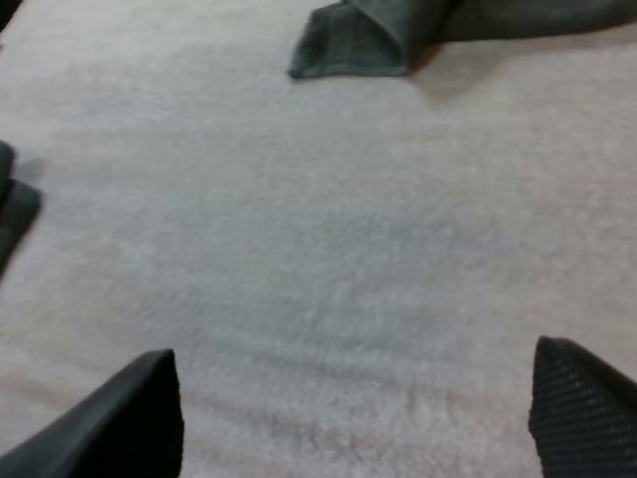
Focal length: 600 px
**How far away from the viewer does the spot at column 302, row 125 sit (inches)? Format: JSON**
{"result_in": 21}

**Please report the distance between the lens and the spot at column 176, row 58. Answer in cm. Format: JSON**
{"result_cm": 65}

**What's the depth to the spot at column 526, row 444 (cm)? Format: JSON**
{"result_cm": 32}

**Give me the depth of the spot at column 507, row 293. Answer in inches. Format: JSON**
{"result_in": 15}

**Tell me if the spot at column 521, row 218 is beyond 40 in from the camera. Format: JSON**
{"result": false}

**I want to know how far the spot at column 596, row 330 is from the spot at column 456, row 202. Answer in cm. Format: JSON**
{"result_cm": 13}

